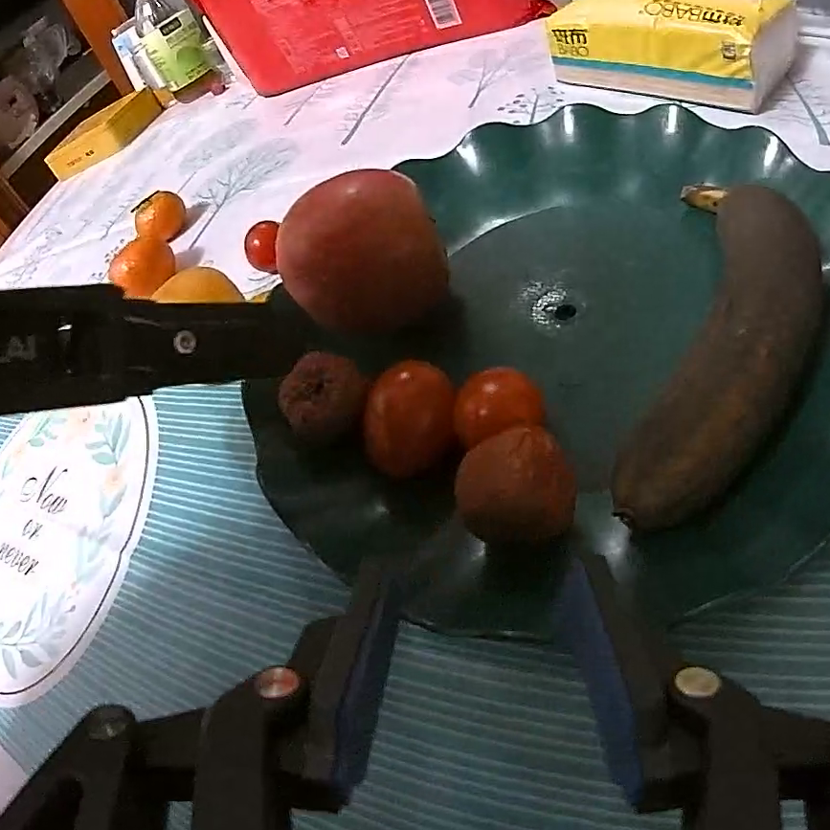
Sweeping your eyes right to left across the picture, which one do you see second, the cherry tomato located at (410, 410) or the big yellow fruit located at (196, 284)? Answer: The big yellow fruit
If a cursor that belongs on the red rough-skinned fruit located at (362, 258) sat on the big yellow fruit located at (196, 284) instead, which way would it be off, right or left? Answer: Left
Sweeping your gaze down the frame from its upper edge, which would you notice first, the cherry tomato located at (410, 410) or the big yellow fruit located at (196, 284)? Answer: The big yellow fruit
